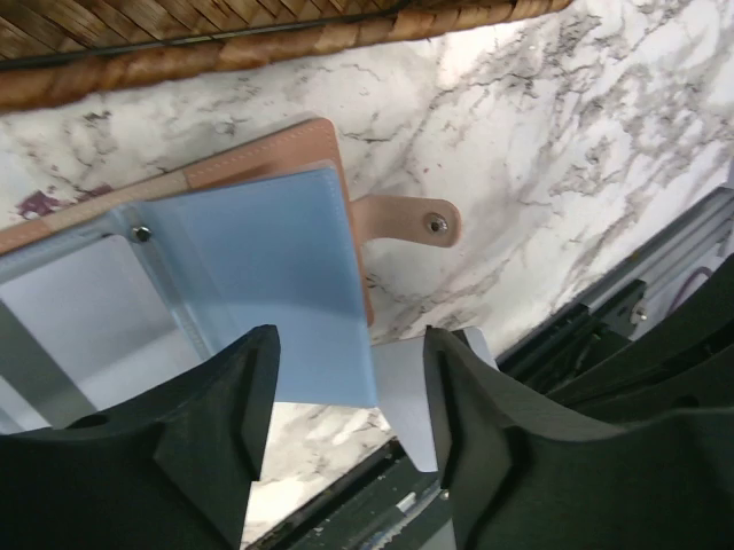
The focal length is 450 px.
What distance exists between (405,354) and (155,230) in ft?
0.32

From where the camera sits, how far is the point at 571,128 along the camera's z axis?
0.928 ft

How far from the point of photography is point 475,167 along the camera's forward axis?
0.24 m

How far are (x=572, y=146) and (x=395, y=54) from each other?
0.527 ft

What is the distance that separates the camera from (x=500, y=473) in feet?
0.23

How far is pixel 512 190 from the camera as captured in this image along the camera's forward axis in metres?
0.27

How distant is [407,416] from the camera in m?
0.19

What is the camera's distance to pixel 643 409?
6.03 inches

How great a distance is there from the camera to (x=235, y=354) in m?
0.11

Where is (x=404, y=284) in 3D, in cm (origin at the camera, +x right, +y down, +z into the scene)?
(1.8, 0.2, 24.4)

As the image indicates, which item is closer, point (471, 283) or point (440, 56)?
point (440, 56)

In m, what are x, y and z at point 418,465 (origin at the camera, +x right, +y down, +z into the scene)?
(0.022, 0.087, 0.210)

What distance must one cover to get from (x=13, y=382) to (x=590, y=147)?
13.14 inches

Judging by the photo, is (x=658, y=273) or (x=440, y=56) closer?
(x=440, y=56)

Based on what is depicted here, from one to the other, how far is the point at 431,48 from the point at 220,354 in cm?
15.9

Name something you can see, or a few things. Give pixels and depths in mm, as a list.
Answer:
- woven tray [229, 46]: 76 mm

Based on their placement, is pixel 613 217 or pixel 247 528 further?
pixel 613 217

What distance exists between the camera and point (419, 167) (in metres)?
0.22
